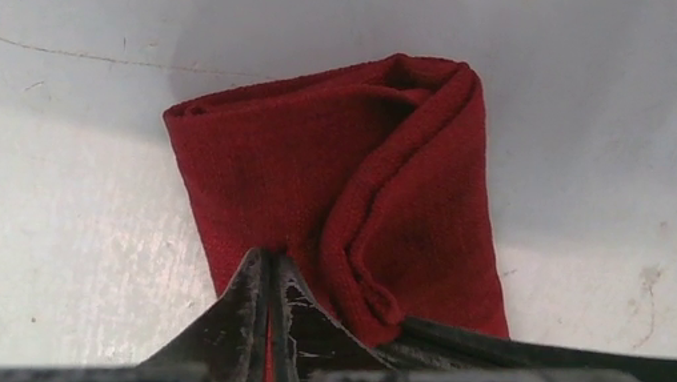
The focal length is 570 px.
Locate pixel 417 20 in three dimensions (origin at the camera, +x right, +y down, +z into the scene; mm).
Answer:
(22, -48, 163)

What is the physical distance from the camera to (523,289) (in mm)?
219

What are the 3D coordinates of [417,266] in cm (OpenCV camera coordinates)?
(2.3, 2.2, 17.2)

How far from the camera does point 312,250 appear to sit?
0.520ft

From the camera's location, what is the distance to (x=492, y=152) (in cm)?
18.9

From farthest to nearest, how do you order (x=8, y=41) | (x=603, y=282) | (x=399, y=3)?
(x=603, y=282) → (x=399, y=3) → (x=8, y=41)

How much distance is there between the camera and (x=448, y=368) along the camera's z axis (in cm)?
13.8

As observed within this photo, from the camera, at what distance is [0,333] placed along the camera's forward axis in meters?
0.170

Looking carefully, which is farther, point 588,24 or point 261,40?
point 588,24

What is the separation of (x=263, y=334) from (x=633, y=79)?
154mm

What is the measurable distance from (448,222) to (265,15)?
0.258 feet

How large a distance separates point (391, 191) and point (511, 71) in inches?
2.22

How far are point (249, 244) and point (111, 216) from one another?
4.4cm

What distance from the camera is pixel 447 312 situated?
183mm

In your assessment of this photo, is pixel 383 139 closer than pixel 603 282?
Yes

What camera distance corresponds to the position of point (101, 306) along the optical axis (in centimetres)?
17.5

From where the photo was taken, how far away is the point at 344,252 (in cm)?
15.8

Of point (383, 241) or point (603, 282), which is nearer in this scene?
point (383, 241)

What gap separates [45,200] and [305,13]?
9.0cm

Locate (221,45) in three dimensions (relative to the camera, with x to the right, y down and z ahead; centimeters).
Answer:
(-3.1, -3.9, 15.1)

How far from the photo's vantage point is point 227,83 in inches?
6.15

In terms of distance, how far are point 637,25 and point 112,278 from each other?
178mm

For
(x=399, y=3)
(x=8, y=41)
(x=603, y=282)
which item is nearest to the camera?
(x=8, y=41)
